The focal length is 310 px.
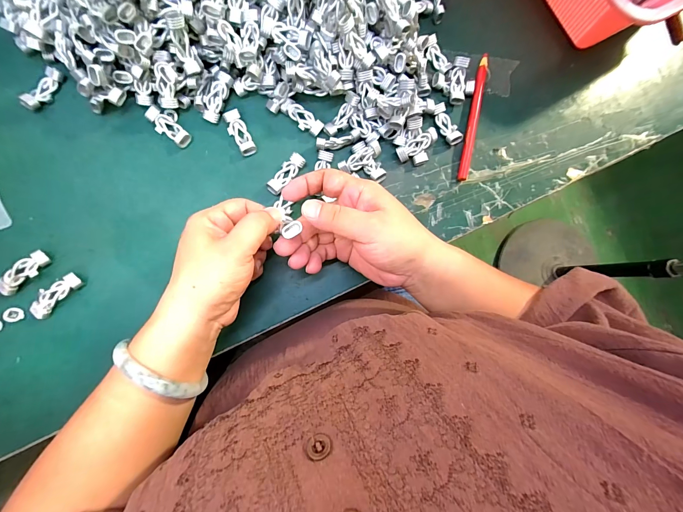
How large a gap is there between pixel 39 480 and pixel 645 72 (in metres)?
0.666

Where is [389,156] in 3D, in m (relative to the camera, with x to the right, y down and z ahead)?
(0.049, -0.102, 0.318)

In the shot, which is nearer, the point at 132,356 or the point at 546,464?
the point at 546,464

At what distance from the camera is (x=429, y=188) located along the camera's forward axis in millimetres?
316

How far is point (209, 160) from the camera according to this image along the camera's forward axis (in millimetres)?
303

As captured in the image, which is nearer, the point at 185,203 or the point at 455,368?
the point at 455,368

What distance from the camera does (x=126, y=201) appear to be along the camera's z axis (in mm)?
293

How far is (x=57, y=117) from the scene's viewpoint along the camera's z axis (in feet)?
0.981

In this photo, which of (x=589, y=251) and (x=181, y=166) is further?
(x=589, y=251)

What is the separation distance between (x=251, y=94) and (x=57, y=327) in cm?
27.9

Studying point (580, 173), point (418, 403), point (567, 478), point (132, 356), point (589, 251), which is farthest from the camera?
point (589, 251)

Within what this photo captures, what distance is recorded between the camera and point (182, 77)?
0.281m

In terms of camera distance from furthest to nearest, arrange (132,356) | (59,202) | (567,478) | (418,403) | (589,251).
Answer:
(589,251) > (59,202) > (132,356) > (418,403) > (567,478)

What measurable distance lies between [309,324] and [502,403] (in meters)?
0.199

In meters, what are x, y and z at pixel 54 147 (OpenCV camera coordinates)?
(-0.271, -0.102, 0.293)

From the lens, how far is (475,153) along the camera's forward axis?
32.5 cm

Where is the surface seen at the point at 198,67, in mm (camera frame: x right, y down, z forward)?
(-131, -173, 284)

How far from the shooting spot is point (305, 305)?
0.977 feet

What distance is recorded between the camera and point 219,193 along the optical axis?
0.987 feet

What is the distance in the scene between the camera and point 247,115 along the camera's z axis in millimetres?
310

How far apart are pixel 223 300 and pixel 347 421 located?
114 mm

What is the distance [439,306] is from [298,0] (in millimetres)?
295

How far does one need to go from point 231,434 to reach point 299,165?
0.749ft
